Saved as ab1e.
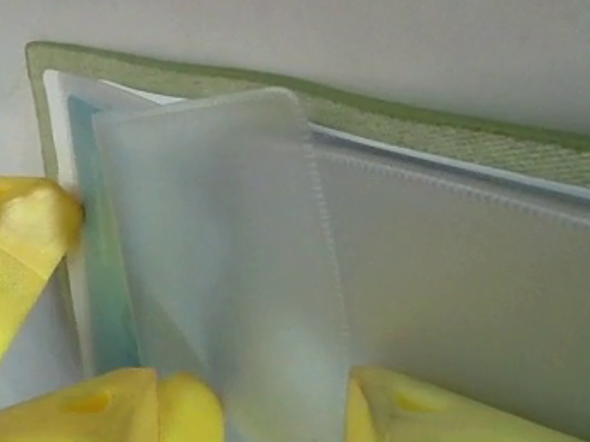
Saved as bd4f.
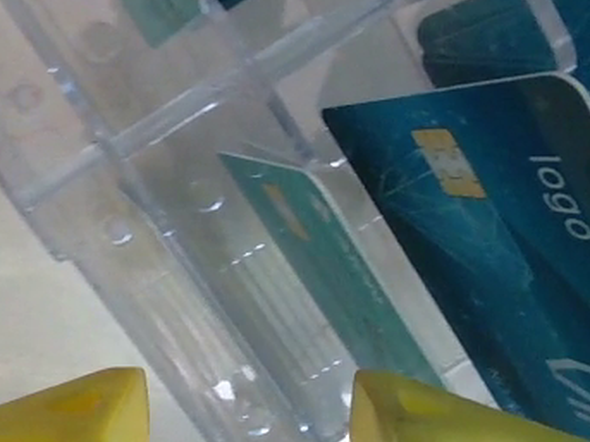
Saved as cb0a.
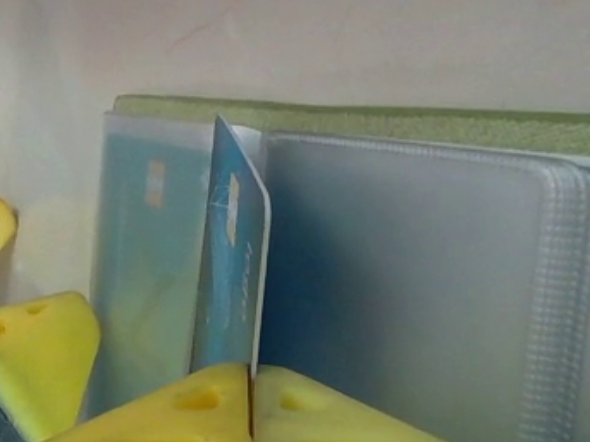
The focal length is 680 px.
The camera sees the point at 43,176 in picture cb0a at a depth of 9.1 inches.
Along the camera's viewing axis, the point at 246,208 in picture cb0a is 5.0 inches out.
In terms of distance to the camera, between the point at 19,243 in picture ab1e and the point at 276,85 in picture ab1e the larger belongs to the point at 19,243 in picture ab1e.
